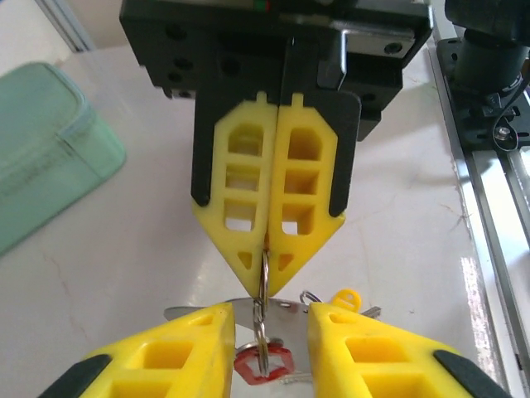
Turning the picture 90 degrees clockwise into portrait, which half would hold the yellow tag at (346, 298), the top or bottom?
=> bottom
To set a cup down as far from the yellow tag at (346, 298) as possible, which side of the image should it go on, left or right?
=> left
